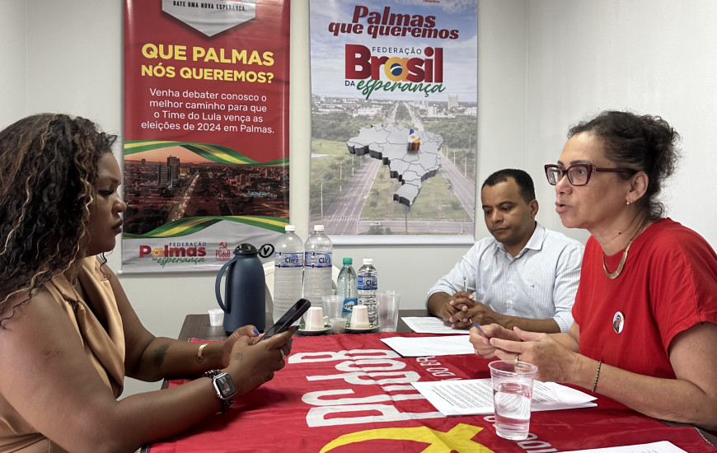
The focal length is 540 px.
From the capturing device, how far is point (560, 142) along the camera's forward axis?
10.3 feet

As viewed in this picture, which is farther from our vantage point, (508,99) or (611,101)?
(508,99)

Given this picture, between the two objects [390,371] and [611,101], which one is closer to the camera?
[390,371]

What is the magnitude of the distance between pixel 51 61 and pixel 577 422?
10.4 feet

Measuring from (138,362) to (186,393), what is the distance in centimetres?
49

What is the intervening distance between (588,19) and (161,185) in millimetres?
2519

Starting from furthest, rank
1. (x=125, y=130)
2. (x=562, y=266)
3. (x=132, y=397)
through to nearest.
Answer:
1. (x=125, y=130)
2. (x=562, y=266)
3. (x=132, y=397)

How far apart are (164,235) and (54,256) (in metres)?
2.16

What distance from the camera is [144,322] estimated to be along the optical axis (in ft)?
10.3

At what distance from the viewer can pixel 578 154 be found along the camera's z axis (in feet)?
4.87

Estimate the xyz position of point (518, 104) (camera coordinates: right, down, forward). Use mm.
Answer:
(1056, -807, 3555)

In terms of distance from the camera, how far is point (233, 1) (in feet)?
10.4

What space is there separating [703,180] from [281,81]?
2.25 meters

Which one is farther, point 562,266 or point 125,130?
point 125,130

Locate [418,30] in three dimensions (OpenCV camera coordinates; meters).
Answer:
(0.38, -1.24, 3.40)

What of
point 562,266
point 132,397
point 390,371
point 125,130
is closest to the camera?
point 132,397

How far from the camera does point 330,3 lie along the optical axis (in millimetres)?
3264

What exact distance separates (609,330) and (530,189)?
1269 mm

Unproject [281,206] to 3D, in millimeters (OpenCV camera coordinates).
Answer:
(-465, -122, 3258)

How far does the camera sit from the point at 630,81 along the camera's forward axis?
2.50 m

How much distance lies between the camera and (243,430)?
1061mm

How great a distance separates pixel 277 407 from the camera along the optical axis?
1183mm

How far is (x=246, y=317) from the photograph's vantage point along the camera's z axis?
190 centimetres
